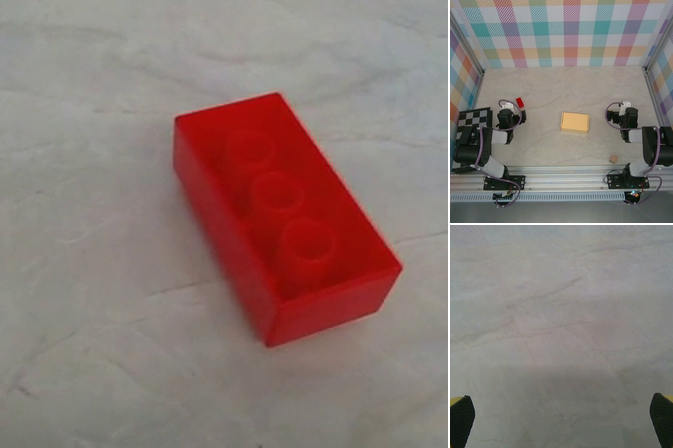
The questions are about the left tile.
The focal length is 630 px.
In reality, the red studded brick @ (285, 216) is 0.036 m wide.
Relative to the camera, the red studded brick @ (285, 216) sits at a depth of 0.146 m.
